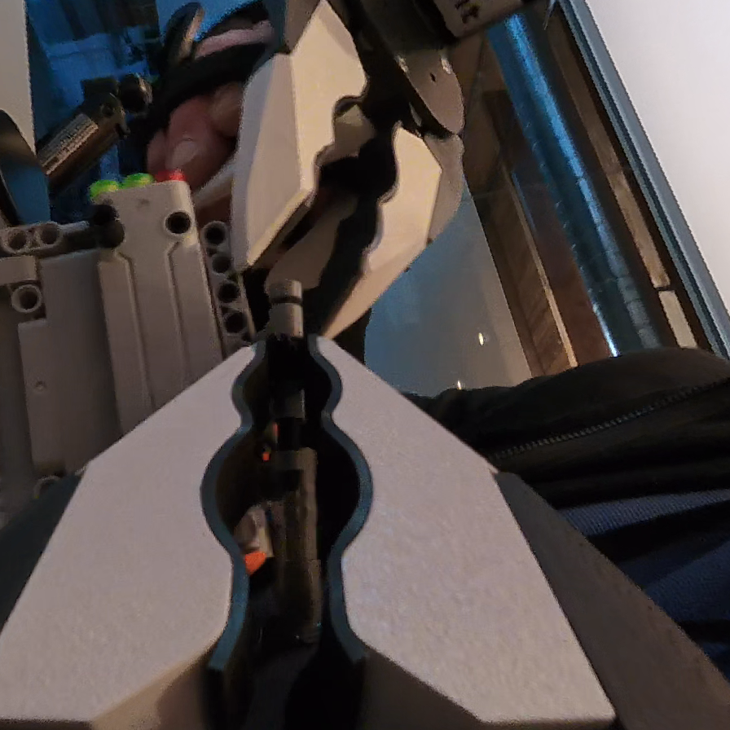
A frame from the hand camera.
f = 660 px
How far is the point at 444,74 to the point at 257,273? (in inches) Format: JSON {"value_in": 5.4}
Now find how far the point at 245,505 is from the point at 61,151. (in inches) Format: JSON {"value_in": 14.3}
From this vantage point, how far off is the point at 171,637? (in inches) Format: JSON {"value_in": 2.6}
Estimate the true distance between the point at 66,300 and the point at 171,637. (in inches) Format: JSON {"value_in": 4.3}
